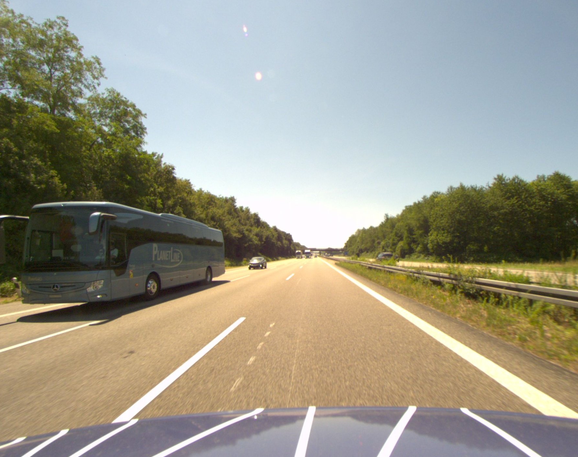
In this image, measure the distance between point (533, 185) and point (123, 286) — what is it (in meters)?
74.3

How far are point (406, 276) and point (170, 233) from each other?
11.3m

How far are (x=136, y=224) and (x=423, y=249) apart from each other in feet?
237

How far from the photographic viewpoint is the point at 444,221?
6013 cm

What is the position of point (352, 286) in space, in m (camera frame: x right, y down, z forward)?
(3.15, 2.91, 14.21)

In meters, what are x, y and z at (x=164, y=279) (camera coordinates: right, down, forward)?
(-5.08, 2.14, 12.46)

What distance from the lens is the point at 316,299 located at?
35.1ft

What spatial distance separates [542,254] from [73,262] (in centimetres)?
7069

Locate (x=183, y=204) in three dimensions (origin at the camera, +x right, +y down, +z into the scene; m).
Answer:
(-15.22, -3.26, 45.29)

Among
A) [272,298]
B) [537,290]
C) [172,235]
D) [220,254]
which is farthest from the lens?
[220,254]

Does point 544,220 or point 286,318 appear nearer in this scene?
point 286,318

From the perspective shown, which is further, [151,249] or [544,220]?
[544,220]

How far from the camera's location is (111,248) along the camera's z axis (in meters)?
9.60

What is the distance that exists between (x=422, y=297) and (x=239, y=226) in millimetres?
62456

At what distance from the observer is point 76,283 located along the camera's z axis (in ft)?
29.9

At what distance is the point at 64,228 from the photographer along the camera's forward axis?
35.6 ft

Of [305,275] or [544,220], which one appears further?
[544,220]

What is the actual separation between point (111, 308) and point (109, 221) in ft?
11.4

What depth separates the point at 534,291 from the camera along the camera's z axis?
6.60 metres

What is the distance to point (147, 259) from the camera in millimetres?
11370

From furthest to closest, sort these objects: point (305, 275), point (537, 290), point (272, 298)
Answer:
point (305, 275) → point (272, 298) → point (537, 290)

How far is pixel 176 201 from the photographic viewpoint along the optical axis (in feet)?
132

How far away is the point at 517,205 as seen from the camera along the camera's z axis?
55974 millimetres
